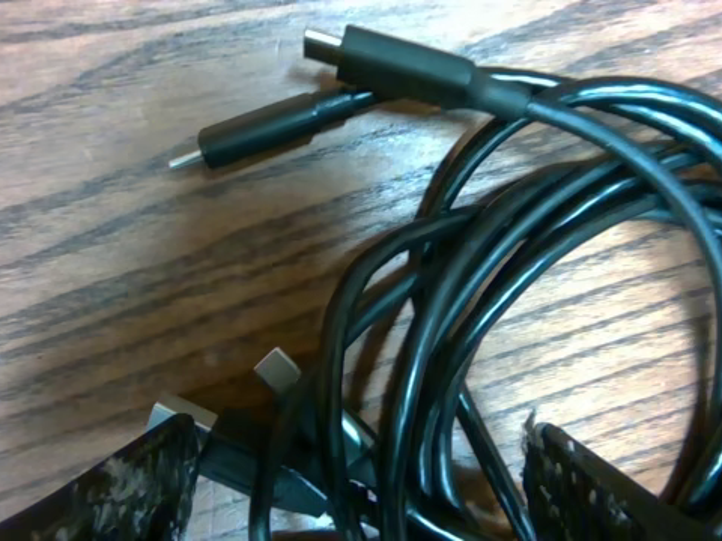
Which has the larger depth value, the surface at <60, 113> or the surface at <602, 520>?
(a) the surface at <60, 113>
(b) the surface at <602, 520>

a

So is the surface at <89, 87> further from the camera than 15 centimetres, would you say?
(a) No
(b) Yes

a

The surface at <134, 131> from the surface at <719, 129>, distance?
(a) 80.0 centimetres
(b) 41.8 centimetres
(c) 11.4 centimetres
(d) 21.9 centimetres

c

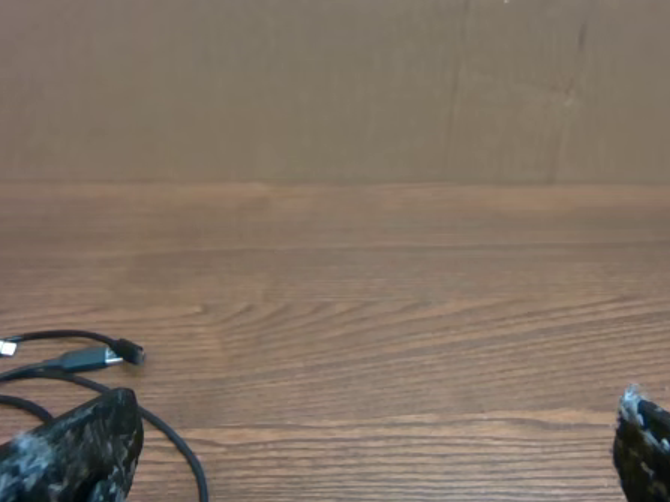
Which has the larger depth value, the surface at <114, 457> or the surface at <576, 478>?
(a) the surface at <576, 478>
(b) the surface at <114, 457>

a

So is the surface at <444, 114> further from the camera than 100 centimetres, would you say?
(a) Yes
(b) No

b

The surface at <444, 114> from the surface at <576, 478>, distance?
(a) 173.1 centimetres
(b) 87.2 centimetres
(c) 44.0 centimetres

c

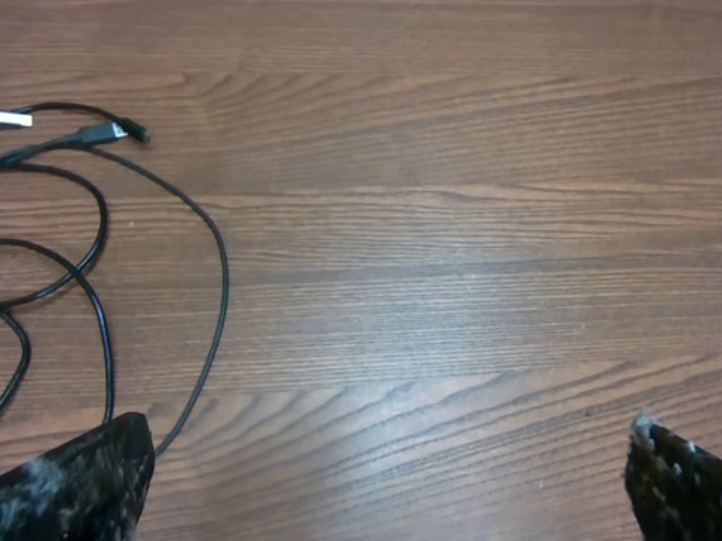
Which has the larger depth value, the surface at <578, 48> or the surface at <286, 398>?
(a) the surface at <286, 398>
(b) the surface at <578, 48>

b

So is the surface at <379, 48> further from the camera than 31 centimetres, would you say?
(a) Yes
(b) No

a

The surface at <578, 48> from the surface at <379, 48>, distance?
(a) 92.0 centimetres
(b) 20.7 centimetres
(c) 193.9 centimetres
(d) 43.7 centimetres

b

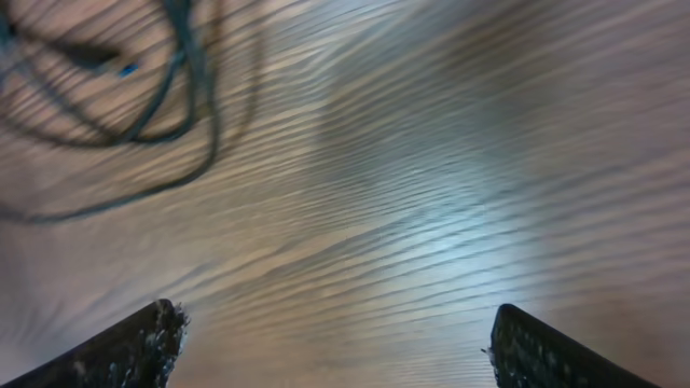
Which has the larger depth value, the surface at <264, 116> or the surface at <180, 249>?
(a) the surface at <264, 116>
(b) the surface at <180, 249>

b

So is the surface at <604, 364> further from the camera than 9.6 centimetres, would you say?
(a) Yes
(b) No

b

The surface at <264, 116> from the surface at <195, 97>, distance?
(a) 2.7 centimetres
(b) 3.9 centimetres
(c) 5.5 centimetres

b

